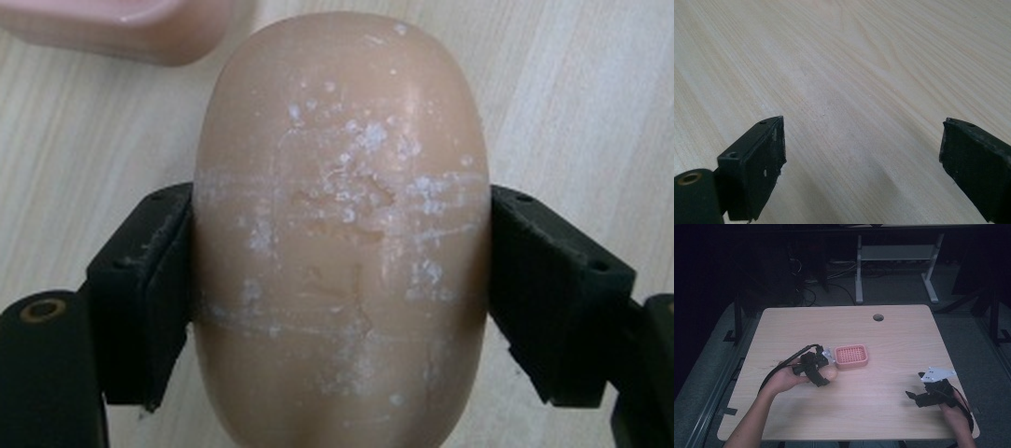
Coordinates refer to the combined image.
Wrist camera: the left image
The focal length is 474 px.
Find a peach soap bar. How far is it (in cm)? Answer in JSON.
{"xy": [342, 225], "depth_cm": 7.3}
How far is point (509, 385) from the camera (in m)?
0.15
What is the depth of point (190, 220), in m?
0.09
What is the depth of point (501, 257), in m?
0.09
